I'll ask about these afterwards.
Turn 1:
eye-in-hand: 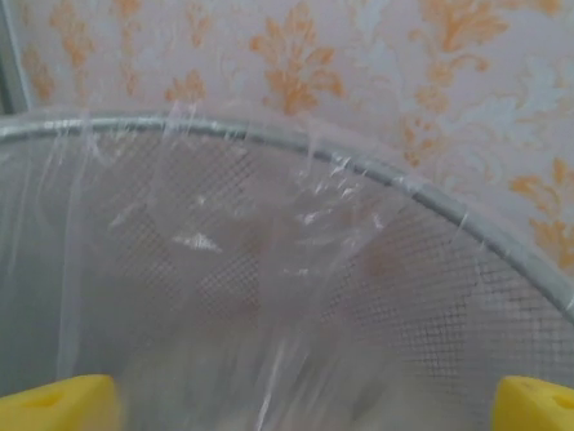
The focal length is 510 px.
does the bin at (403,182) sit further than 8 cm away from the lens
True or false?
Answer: True.
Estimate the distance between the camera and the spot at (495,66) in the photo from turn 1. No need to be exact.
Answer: Approximately 17 cm.
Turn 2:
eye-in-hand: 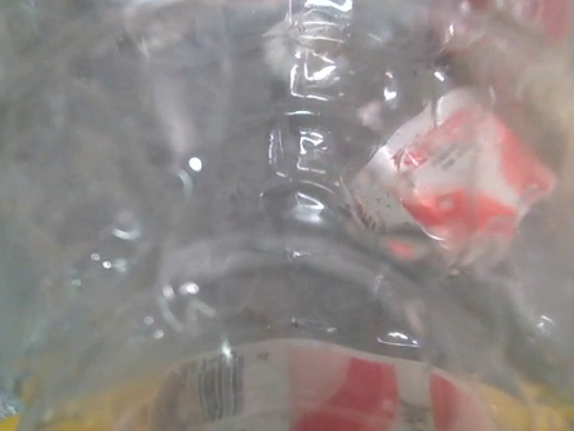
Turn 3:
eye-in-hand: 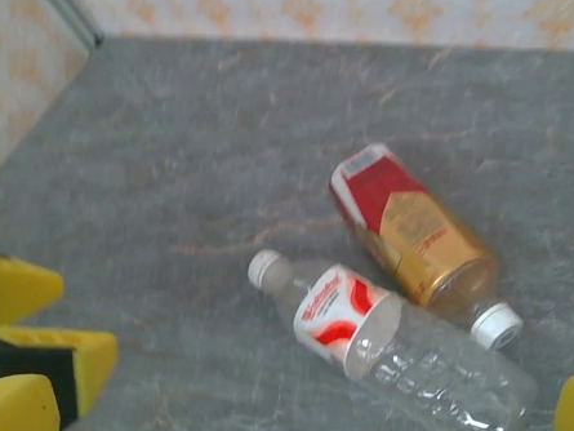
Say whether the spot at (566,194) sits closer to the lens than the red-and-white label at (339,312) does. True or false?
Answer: False.
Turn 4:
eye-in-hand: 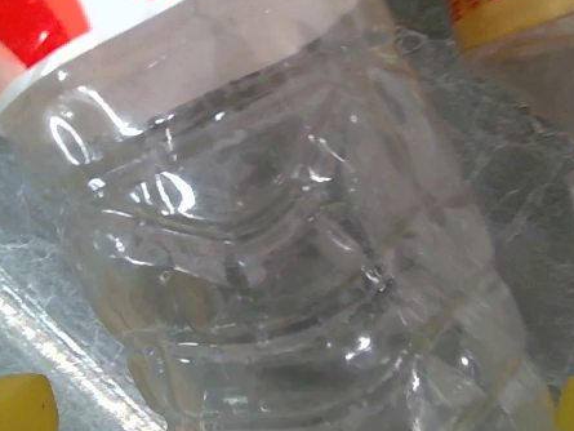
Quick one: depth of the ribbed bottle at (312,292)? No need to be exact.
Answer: Approximately 11 cm.
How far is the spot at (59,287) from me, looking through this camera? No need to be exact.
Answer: Approximately 13 cm.
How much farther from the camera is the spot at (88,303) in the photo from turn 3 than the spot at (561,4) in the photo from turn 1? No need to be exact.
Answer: 37 cm.
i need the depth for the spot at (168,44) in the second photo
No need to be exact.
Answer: Approximately 25 cm.
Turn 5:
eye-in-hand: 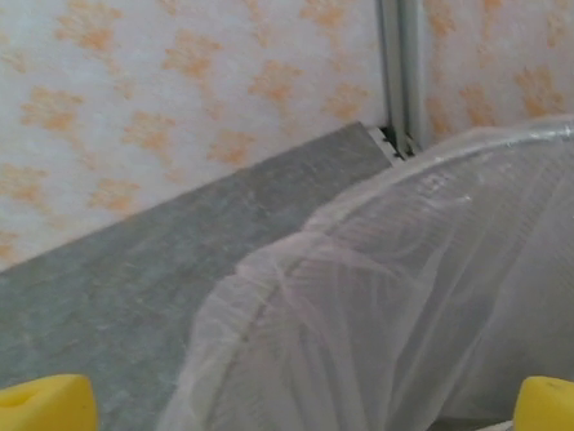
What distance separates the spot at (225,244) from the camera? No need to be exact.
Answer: Approximately 54 cm.
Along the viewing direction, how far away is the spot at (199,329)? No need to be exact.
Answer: Approximately 16 cm.
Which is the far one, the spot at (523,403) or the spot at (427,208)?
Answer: The spot at (427,208).
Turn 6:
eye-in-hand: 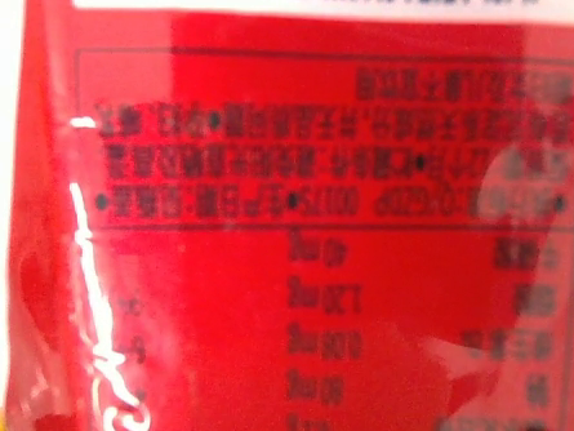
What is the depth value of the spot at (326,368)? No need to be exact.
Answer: Approximately 5 cm.
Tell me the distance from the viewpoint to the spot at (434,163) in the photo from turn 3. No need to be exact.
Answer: Approximately 46 cm.
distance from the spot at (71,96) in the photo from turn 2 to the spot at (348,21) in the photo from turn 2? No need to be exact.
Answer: Approximately 14 cm.
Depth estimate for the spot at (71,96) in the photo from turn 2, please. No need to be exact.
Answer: Approximately 23 cm.
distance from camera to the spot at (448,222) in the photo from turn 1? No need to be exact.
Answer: Approximately 17 cm.
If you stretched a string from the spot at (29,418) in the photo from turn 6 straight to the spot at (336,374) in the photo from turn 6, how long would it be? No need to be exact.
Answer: Approximately 3 cm.
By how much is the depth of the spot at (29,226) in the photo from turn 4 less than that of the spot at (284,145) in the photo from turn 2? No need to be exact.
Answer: 10 cm.
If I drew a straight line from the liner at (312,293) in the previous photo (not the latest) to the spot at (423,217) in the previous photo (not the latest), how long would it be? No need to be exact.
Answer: Approximately 5 cm.
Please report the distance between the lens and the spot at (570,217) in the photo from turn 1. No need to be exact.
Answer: Approximately 17 cm.
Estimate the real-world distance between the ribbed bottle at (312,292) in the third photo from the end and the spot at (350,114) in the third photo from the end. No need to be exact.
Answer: Approximately 4 cm.
